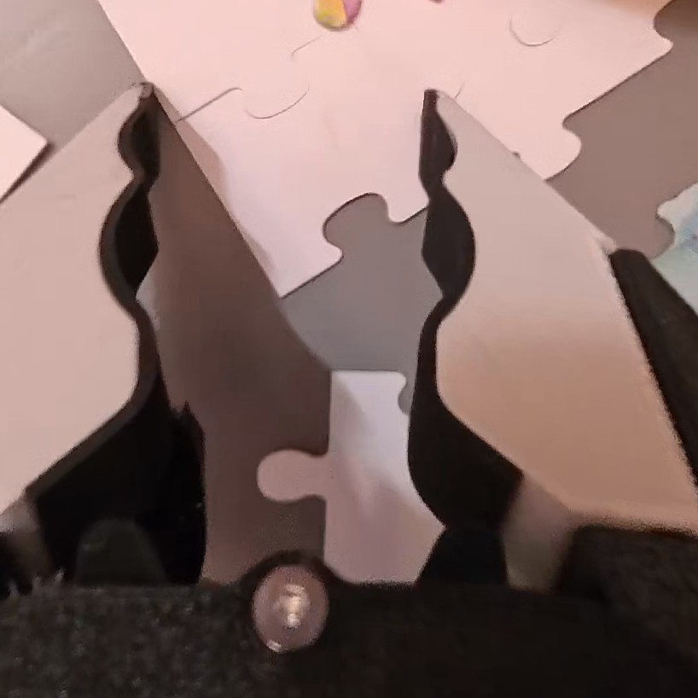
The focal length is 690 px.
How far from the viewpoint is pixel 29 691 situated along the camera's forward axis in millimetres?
54

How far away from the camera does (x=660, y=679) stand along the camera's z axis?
0.058 meters

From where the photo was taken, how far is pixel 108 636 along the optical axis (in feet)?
0.184

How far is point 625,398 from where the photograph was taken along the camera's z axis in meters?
0.079

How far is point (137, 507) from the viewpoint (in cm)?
8.1

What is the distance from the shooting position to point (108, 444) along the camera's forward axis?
2.79 inches

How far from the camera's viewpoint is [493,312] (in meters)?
0.086

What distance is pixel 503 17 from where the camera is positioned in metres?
0.149
